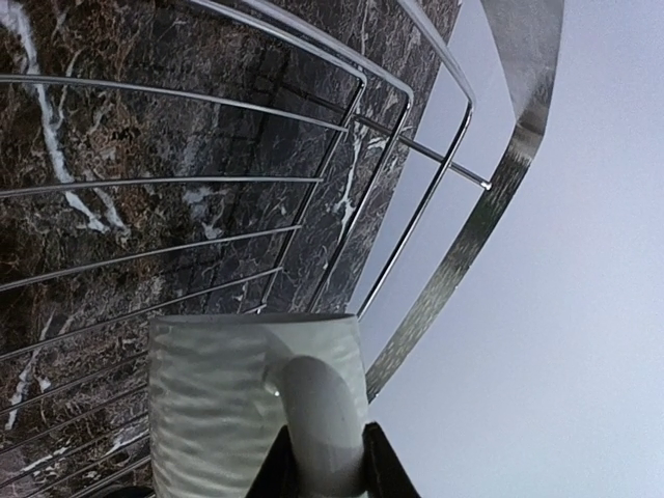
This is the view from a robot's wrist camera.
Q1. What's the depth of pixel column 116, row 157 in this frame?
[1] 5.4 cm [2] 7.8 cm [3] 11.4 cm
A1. 3

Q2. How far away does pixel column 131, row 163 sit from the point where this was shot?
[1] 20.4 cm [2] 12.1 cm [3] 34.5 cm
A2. 2

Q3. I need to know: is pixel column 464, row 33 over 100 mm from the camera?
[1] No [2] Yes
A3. 2

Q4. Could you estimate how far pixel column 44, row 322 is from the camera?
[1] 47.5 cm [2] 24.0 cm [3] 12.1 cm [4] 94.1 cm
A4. 3

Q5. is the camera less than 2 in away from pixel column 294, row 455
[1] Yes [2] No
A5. 2

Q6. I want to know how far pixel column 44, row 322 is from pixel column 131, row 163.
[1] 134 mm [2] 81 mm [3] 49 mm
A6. 2

